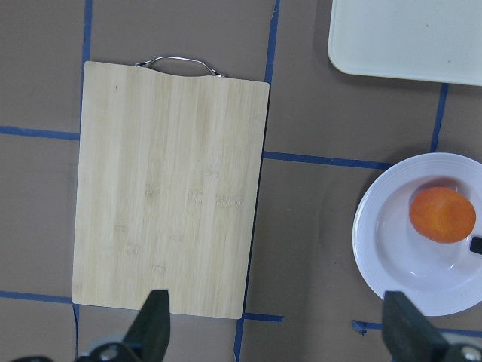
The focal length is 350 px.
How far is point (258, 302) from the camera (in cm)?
51.3
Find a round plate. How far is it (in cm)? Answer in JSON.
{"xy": [439, 275], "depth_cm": 50.5}
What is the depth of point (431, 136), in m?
0.488
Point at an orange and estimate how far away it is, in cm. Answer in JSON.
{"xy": [442, 215], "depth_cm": 43.7}
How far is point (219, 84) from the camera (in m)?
0.458
